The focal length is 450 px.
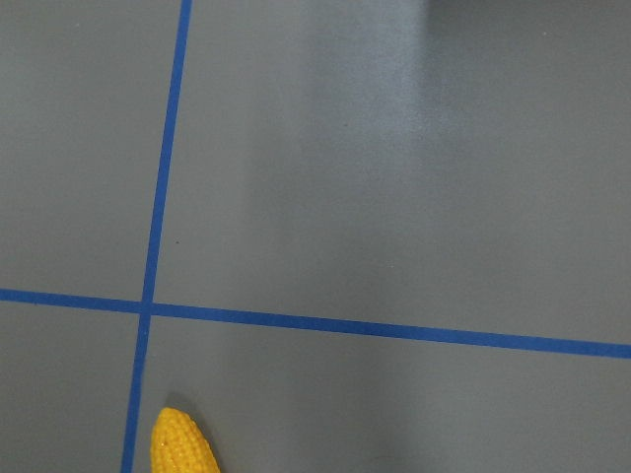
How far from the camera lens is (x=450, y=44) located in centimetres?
37.3

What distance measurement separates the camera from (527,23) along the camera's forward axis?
1.205 ft

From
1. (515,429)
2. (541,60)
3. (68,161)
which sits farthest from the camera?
(68,161)

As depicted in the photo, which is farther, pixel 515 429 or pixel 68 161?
pixel 68 161

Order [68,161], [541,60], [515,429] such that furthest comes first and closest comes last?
[68,161] → [541,60] → [515,429]

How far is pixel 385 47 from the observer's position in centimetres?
38.0

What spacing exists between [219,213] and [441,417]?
0.780ft

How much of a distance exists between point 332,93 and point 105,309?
266mm

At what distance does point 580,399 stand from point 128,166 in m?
0.41

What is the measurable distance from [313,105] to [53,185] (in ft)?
0.79

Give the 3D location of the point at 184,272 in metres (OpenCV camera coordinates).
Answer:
(-0.109, 0.031, 0.380)

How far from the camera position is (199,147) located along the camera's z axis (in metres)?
0.39

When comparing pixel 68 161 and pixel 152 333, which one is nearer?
pixel 152 333

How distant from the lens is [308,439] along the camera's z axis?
352 millimetres

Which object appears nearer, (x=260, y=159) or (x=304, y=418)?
(x=304, y=418)

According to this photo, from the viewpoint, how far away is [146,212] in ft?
1.28

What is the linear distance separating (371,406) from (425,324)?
0.07m

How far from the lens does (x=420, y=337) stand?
350 mm

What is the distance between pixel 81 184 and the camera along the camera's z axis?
402 millimetres

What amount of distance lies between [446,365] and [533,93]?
225 millimetres

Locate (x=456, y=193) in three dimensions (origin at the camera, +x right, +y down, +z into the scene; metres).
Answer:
(0.111, -0.033, 0.359)

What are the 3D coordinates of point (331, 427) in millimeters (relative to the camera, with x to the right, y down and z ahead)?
(12, 148, 351)

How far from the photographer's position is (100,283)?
38.9 cm
